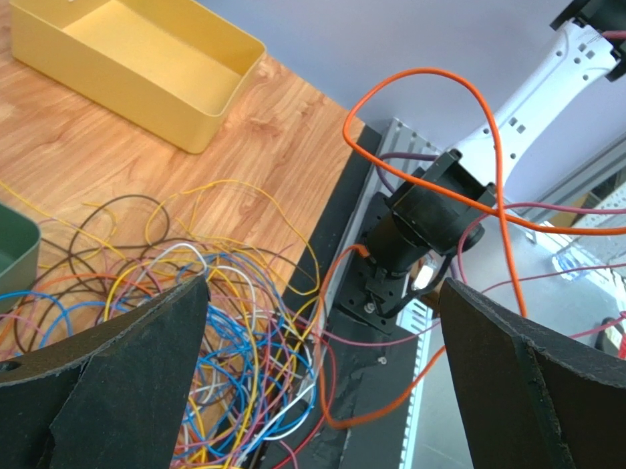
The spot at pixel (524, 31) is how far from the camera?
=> 23.1 inches
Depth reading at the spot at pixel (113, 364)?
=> 3.3 inches
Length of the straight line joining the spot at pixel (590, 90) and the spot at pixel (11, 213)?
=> 27.1 inches
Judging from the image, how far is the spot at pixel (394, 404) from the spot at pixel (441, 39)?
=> 20.0 inches
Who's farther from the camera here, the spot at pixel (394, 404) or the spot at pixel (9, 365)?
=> The spot at pixel (394, 404)
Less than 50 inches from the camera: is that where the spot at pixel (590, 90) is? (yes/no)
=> Yes
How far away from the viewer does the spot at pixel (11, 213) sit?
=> 11.0 inches
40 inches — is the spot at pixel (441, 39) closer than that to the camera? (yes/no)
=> Yes
